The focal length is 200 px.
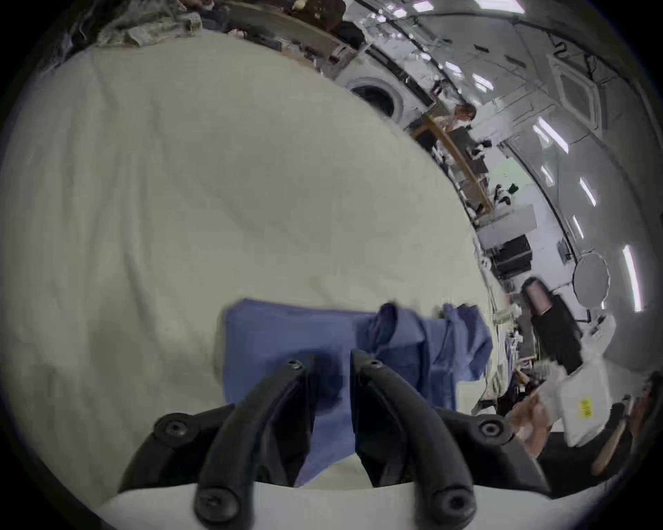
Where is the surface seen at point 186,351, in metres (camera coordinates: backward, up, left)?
(-0.079, -0.045, 0.076)

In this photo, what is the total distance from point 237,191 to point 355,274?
121mm

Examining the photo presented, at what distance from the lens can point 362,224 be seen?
210mm

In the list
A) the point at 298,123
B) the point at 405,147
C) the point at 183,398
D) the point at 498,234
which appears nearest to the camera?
the point at 183,398

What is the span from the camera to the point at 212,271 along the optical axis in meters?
0.10

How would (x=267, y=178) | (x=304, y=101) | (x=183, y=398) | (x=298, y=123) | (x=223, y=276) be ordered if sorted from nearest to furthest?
(x=183, y=398) → (x=223, y=276) → (x=267, y=178) → (x=298, y=123) → (x=304, y=101)

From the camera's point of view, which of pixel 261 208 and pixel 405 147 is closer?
pixel 261 208

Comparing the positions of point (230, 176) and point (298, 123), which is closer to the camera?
point (230, 176)

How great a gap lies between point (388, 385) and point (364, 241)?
0.15 meters

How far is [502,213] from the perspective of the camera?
3.35 metres

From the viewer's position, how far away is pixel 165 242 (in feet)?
0.29

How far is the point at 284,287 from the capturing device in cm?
13.0

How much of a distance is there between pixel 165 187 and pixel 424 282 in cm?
29.9

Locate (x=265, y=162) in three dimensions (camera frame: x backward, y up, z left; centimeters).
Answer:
(-15.9, 9.5, 6.1)

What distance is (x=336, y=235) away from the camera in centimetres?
17.9

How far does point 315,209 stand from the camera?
0.17m

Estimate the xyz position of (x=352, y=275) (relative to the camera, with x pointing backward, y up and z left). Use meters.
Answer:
(-0.172, -0.009, -0.018)

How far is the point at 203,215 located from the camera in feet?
0.36

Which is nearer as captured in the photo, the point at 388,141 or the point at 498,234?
the point at 388,141

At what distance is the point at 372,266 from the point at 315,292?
0.08 meters

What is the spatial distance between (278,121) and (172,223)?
0.18 metres

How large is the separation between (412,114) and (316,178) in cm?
129.8

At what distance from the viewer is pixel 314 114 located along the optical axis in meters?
0.25
